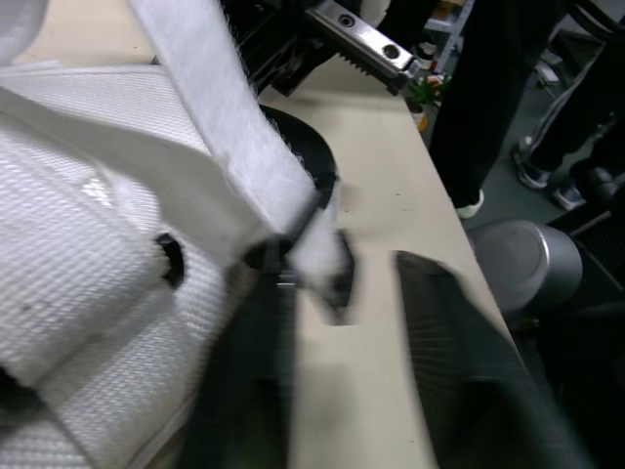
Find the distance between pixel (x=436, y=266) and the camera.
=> Somewhere near 0.084 m.
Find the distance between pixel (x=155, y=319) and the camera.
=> Somewhere near 0.073 m.
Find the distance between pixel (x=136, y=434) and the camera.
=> Somewhere near 0.078 m.
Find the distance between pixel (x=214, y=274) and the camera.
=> Somewhere near 0.085 m.
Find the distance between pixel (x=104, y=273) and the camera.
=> Somewhere near 0.063 m.
